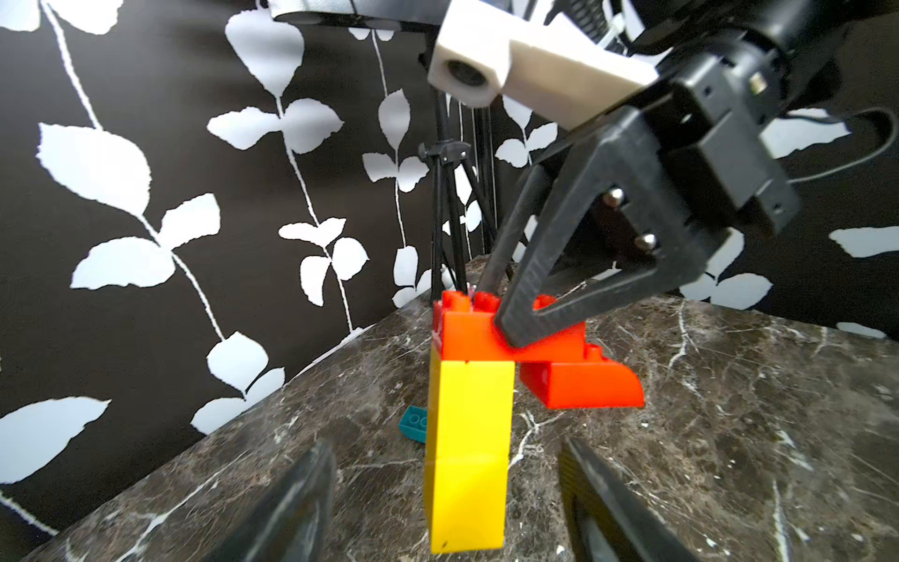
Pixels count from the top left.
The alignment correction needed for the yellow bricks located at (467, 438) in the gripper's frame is 1.0 centimetres right and 2.8 centimetres down.
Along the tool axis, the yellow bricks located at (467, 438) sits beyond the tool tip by 2.6 centimetres.
